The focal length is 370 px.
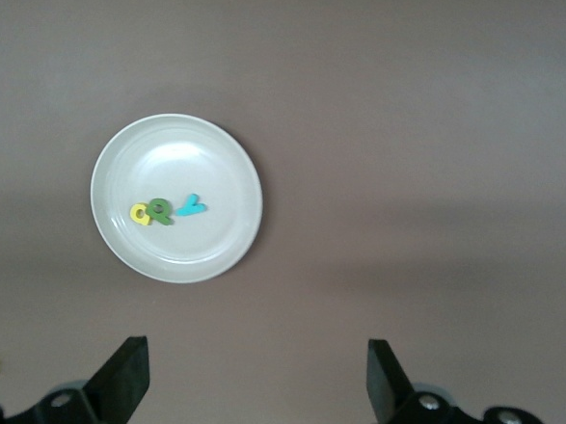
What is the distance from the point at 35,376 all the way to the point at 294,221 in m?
0.42

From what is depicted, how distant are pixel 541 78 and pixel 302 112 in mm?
276

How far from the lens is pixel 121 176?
17.41 inches

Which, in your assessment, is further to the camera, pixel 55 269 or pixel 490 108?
pixel 55 269

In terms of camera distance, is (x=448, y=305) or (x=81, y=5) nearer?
(x=81, y=5)

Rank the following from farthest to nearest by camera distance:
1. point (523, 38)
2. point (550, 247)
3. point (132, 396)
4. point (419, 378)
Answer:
point (419, 378), point (550, 247), point (523, 38), point (132, 396)

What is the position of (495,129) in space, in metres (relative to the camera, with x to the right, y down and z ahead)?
(0.248, -0.097, 0.432)

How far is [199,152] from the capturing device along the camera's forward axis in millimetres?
439

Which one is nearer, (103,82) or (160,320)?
(103,82)

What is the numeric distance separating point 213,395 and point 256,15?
0.48 m

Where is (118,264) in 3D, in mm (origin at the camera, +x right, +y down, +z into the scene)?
(-211, 67, 476)

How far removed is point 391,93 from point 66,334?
0.52 m

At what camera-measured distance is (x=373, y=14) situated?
41.1 centimetres

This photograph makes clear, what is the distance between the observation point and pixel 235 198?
448mm

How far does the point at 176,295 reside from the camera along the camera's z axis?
482 mm

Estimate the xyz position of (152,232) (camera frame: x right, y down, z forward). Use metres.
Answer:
(-0.160, 0.025, 0.460)

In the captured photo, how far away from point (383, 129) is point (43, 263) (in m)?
0.46

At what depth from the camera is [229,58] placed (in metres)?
0.42

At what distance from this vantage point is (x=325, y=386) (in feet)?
1.64

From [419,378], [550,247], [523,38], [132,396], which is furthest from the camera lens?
[419,378]

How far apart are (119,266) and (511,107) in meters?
0.51

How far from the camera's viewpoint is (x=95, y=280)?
0.48 metres

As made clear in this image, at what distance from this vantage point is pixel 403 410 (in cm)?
10.3
